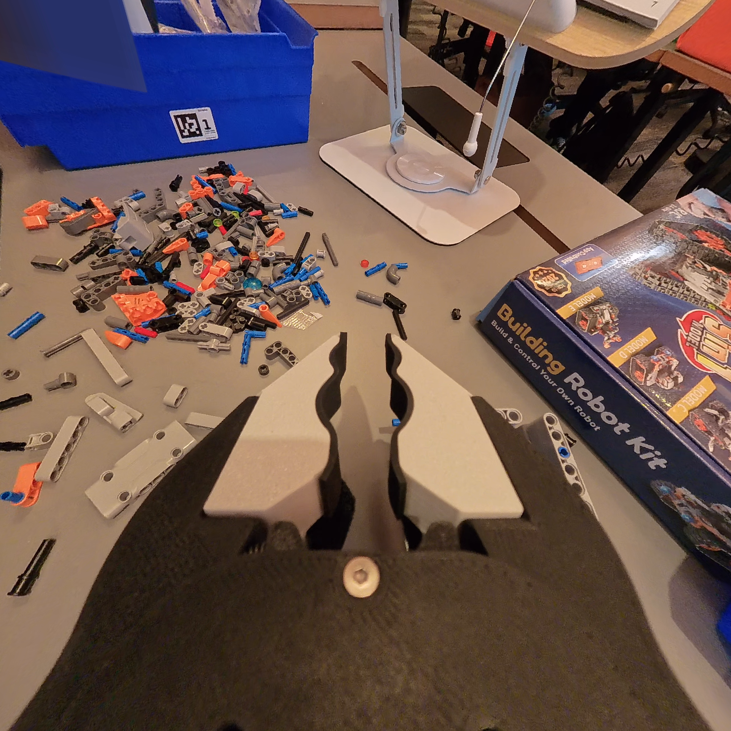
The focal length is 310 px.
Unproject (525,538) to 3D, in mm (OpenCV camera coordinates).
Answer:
(31, 33, 59)

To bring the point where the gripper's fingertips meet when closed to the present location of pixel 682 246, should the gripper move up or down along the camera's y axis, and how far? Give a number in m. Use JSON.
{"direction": "up", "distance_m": 0.089}

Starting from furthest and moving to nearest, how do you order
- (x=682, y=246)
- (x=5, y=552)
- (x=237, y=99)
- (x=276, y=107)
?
(x=276, y=107) → (x=237, y=99) → (x=682, y=246) → (x=5, y=552)

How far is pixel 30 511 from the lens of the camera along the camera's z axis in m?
0.169

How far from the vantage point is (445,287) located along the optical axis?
29.5 cm

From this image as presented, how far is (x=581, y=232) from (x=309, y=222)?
320 mm

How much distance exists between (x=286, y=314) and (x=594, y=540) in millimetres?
236

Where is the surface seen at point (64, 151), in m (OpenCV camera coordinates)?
(-0.293, -0.208, 0.299)

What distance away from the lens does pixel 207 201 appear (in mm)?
310

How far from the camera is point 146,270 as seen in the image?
25.5 centimetres

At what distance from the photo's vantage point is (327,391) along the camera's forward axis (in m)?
0.099

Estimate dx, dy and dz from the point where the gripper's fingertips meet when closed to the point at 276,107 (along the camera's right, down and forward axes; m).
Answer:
(-0.102, -0.279, 0.197)

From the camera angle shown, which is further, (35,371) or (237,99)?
(237,99)

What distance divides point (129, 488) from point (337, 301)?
193 millimetres

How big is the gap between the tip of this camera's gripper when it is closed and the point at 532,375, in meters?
0.160

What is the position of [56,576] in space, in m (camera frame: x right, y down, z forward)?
(-0.158, 0.108, 0.157)

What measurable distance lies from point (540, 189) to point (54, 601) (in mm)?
582

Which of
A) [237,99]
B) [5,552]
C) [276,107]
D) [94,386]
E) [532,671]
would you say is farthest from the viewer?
[276,107]

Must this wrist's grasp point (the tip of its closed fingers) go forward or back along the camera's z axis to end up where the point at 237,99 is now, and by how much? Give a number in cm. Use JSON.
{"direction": "forward", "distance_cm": 17.4}

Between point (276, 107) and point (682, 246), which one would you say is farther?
point (276, 107)

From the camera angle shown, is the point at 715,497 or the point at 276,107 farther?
the point at 276,107

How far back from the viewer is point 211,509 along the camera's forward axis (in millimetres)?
63

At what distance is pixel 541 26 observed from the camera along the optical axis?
0.666 ft

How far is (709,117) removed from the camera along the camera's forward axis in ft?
8.499

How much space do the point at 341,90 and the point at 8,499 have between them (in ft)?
2.049

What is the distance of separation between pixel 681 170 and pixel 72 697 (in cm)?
342.3

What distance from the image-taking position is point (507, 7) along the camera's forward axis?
0.208m
